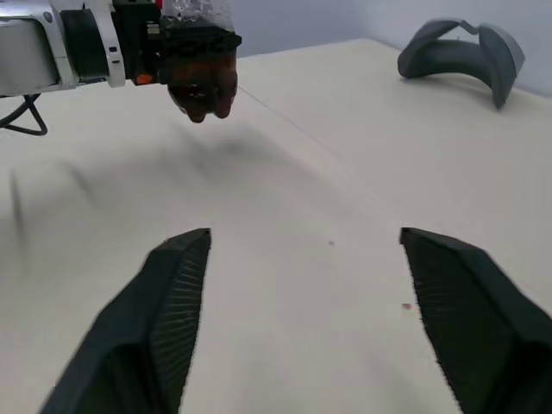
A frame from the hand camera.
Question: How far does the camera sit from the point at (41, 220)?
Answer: 26.1 centimetres.

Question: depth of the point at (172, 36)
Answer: 24.7 centimetres.

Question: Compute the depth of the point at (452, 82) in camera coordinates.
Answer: 53.0 centimetres.

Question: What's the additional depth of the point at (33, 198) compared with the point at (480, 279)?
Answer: 21.3 centimetres.

